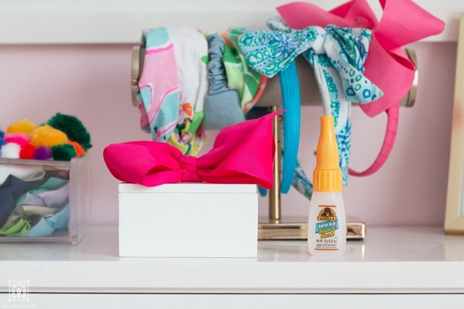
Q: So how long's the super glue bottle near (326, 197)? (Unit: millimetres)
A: 106
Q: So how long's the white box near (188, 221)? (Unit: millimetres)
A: 101
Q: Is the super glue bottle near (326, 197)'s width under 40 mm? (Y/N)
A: Y
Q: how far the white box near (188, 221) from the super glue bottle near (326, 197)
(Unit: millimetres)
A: 107
